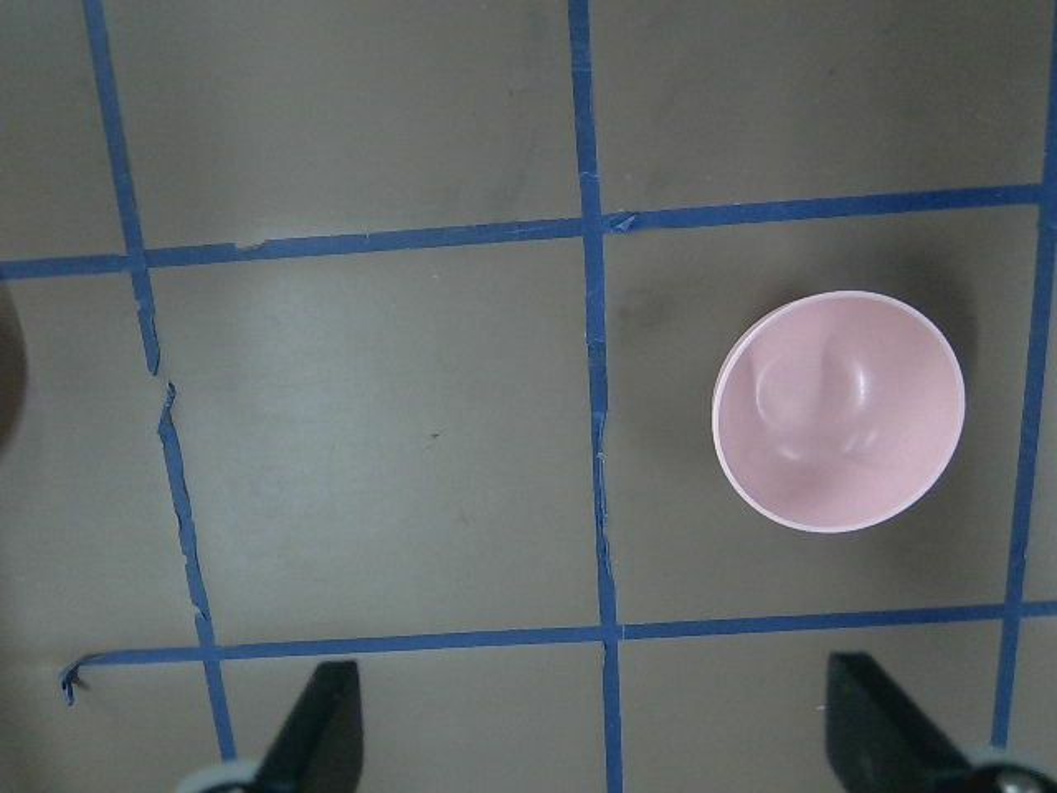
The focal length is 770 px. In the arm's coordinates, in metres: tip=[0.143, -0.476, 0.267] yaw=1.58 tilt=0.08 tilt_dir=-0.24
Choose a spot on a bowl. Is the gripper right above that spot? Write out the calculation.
Bowl: pixel (838, 412)
Spot straight below the gripper: (566, 418)
Gap right in the picture ≈ 0.146 m
Gap up in the picture ≈ 0.002 m
Picture right, in the arm's axes = (cos(yaw), sin(yaw)) = (cos(1.58), sin(1.58)) = (-0.009, 1.000)
Picture up, in the arm's axes = (-sin(yaw), cos(yaw)) = (-1.000, -0.009)
Move = gap right × picture right + gap up × picture up = 0.146 × (-0.009, 1.000) + 0.002 × (-1.000, -0.009) = (-0.003, 0.146) m
Goal = tip + move = (0.143, -0.476) + (-0.003, 0.146) = (0.140, -0.330) m
Distance to move = √((-0.003)² + 0.146²) = 0.146 m
Lined up (within 0.02 m)? 0.146 ≥ 0.02, so no
